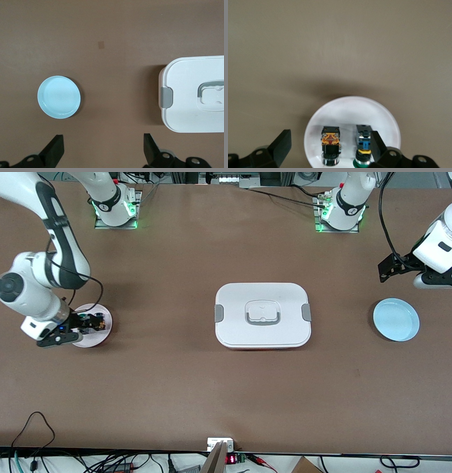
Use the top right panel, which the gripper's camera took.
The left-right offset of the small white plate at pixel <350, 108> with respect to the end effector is 0.030 m right.
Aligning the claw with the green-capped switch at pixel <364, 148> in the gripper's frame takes 0.053 m right and 0.065 m down.
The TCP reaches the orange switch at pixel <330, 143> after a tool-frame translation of 0.007 m left, 0.055 m down and 0.073 m forward.
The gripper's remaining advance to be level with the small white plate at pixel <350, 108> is 0.103 m.
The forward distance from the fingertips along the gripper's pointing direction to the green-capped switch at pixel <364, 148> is 0.071 m.
